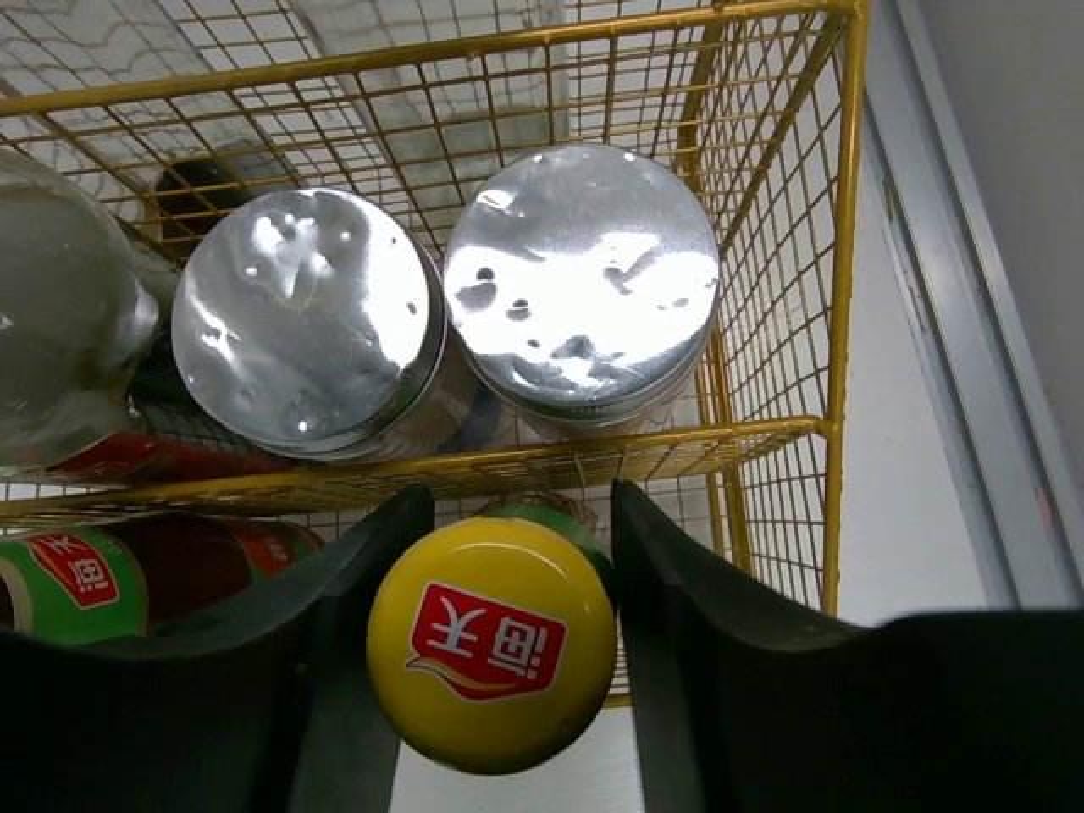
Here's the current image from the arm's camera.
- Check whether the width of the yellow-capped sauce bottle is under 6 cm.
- yes
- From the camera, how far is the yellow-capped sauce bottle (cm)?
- about 8.8 cm
